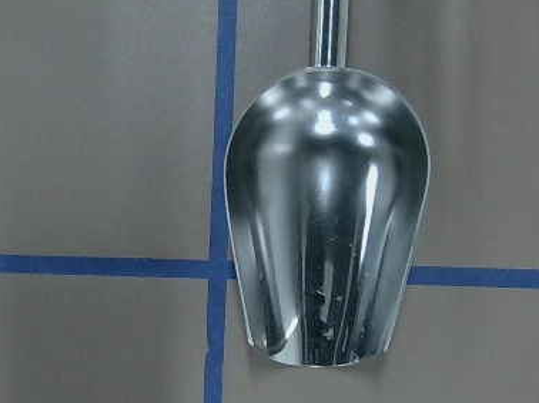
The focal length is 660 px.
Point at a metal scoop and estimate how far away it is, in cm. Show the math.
Location: (327, 224)
Edges: (227, 153), (428, 153)
Apparent size = 428 − 227 = 201 px
True size ≈ 9.4 cm
Distance = focal length × true size / apparent size = 660 × 9.4 / 201 = 30.9 cm
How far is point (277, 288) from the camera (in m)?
0.320
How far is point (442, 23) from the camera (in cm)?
35.2
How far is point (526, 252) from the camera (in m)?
0.346
